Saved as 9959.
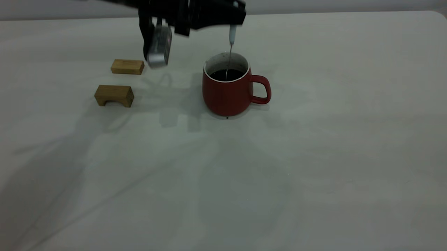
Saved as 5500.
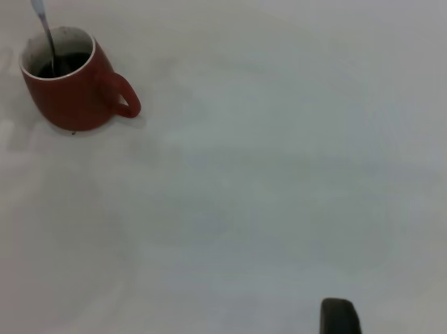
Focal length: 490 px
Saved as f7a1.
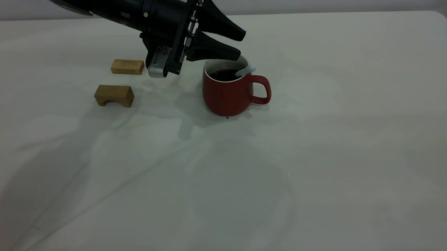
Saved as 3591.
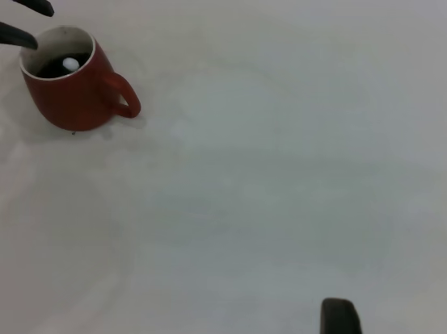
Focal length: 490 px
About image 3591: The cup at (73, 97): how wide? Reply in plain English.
For the cup at (73, 97), the width is 9.8 centimetres.
